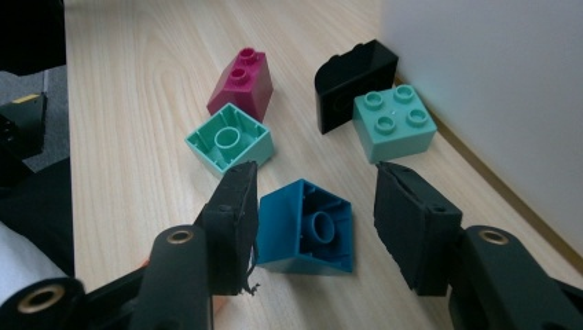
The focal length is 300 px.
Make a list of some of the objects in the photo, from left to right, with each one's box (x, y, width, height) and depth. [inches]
1. teal toy block: [186, 103, 88, 74], 6.2 in
2. magenta toy block: [208, 48, 66, 74], 6.3 in
3. blue toy block: [257, 180, 96, 95], 4.7 in
4. black toy block: [315, 40, 84, 95], 6.0 in
5. blue toy block: [353, 85, 84, 79], 5.6 in

